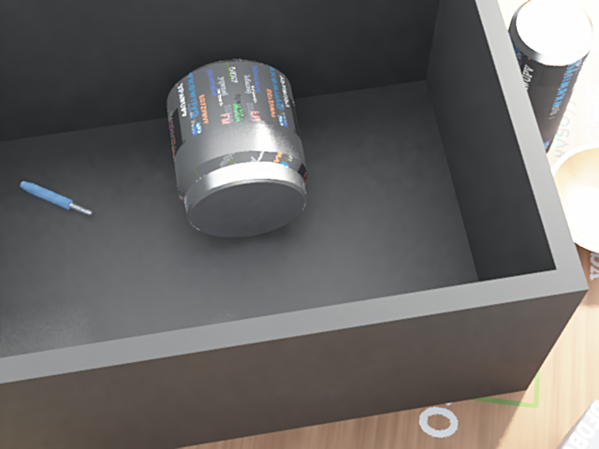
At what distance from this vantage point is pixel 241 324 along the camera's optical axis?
529mm

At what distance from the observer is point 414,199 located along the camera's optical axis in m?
0.748

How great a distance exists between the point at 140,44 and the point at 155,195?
4.42 inches

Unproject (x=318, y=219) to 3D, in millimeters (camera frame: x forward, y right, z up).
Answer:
(741, 14, 4)

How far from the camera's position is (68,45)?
26.97 inches

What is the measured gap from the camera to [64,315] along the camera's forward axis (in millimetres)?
711

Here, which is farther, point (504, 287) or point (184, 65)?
point (184, 65)

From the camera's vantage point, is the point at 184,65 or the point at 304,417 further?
the point at 184,65

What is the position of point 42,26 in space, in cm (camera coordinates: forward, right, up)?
(66.4, -16.2, 12.5)

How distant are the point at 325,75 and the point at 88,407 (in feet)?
1.030

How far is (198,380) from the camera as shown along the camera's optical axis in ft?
1.841

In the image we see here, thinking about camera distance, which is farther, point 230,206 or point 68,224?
point 68,224

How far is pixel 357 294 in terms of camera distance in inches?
28.18

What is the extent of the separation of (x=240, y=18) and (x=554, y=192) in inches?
9.73

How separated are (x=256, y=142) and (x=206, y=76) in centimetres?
6.2

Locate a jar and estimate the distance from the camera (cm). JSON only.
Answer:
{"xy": [237, 149], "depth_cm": 66.6}

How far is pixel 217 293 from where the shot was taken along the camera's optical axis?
28.23 inches

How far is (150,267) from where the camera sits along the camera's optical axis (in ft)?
2.382
